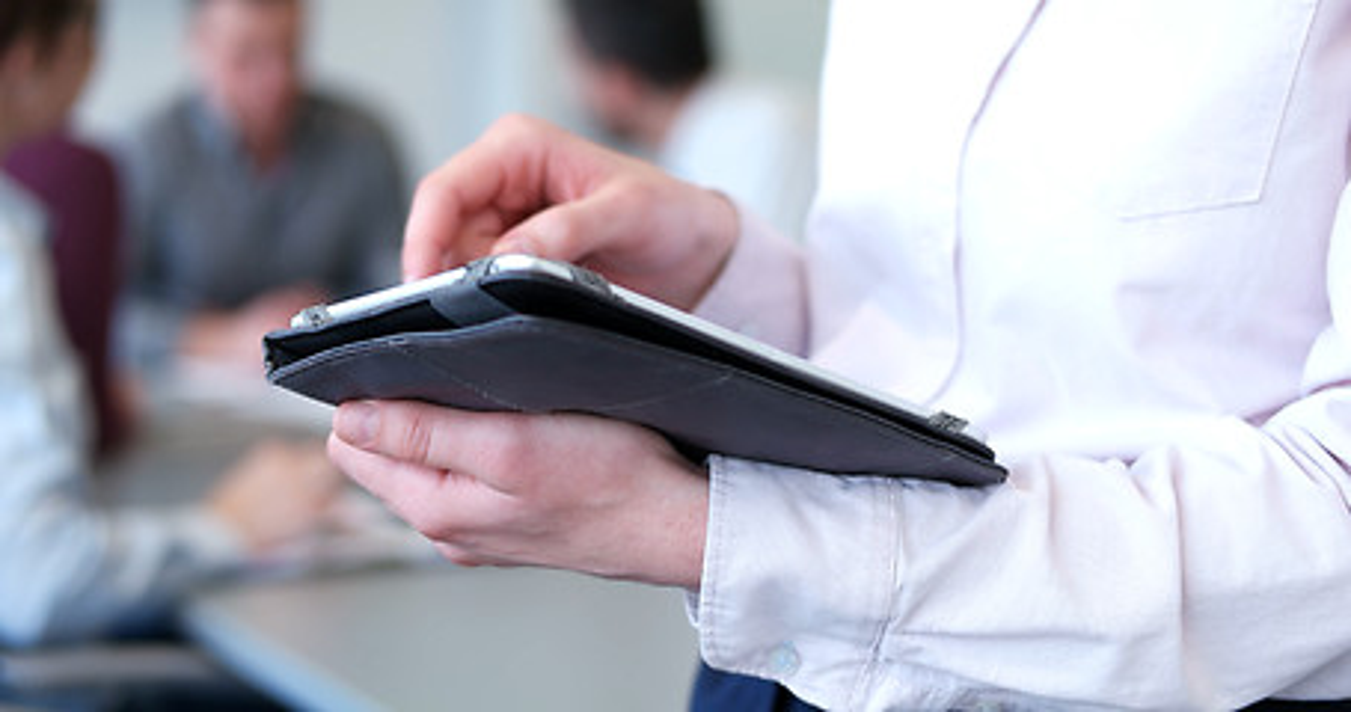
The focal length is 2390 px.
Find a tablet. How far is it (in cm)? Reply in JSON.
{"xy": [610, 369], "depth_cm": 73.9}
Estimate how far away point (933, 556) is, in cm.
79.1
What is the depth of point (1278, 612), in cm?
81.0
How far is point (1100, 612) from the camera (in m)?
0.794
